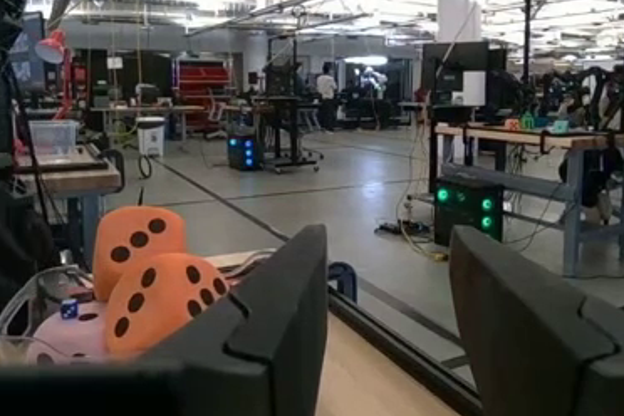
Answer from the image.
Query: What distance separates the pink die from the camera? (Unit: centimeters) Don't use digits.
Result: forty-five centimetres
Query: How far must the fingertips go to be at the dice seen at <140, 228>? (Unit: centimeters) Don't use digits.
Result: forty-four centimetres
Query: how much do we shift the wrist sideways to center the fingers on the pink die
(Unit: centimeters) Don't use digits.
Result: left by twenty-four centimetres
Query: Identify whether the end effector should move up or down in the wrist image to point at the pink die.
Result: down
